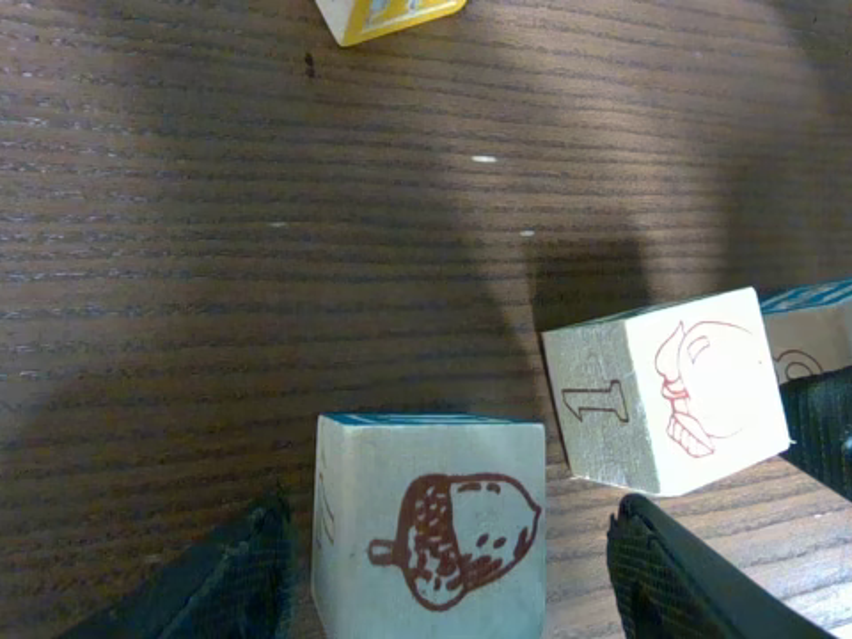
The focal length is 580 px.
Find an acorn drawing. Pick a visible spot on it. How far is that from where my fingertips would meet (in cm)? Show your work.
Where the fingertips would meet: at (445, 525), depth ≈ 9.5 cm
Acorn drawing: at (469, 513), depth ≈ 7.9 cm
Ahead = object depth - fingertip depth = 7.9 - 9.5 = -1.6 cm
Right of the fingertips ≈ 0.3 cm
Down from the fingertips ≈ -0.7 cm
Total distance = √(ahead² + right² + down²) = √((-1.6)² + 0.3² + (-0.7)²) = 1.8 cm
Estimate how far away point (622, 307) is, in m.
0.130
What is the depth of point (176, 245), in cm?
9.8
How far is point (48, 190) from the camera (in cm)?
9.2
